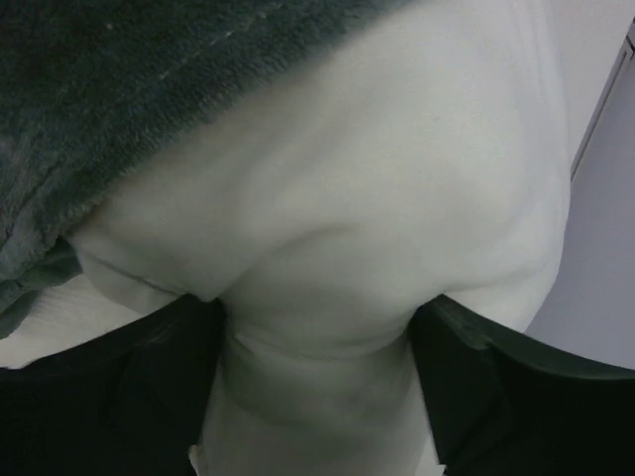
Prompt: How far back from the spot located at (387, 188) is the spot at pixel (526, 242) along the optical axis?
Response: Just about 0.027 m.

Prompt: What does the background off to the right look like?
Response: It's a plain, pale grey surface with a thin line running along it.

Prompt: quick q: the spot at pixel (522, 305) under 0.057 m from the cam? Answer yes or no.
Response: no

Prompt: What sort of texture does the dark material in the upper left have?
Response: Short, fuzzy pile

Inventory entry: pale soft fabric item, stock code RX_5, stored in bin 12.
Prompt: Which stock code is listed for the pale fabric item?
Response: The stock code listed is RX_5.

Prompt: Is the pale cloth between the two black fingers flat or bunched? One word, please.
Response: Bunched

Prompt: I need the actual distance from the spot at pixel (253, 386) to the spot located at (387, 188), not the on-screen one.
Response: I'd say 0.072 m.

